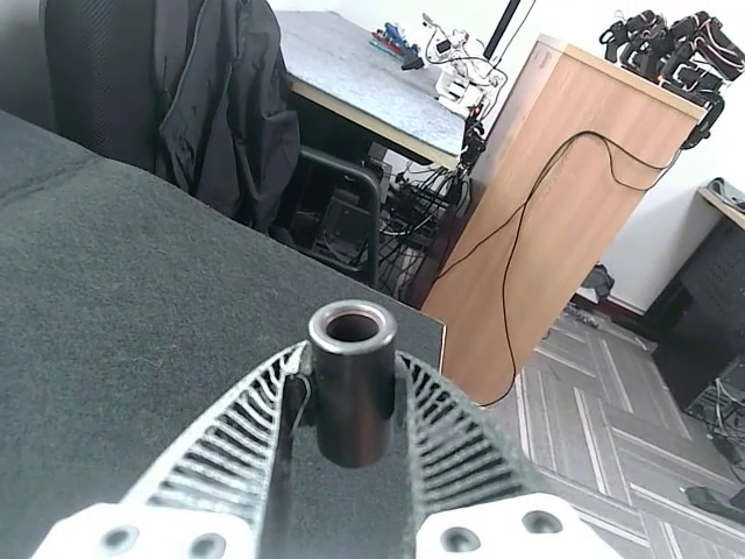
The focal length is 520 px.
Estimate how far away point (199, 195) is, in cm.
80.7
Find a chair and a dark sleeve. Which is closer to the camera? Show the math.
Chair: at (99, 87), depth ~ 59.3 cm
Dark sleeve: at (352, 386), depth ~ 11.5 cm
Depths: 11.5 < 59.3
Closer: dark sleeve
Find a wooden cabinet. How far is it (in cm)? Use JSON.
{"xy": [559, 197], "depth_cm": 136.2}
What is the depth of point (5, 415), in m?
0.221
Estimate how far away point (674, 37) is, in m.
1.560
